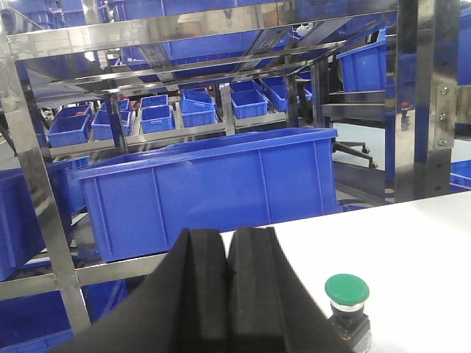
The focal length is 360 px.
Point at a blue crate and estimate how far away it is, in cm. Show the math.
Pixel: (277, 172)
Opposite edges: (90, 214), (331, 164)
Size in pixels = sqrt((331 - 90)^2 + (214 - 164)^2) = 246 px
Actual size ≈ 43.7 cm
Depth = focal length * actual size / size in pixels = 360 * 43.7 / 246 = 64.0 cm
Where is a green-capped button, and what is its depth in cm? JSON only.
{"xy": [347, 290], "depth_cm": 29.1}
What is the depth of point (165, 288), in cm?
8.1
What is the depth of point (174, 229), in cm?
64.5
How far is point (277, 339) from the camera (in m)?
0.068
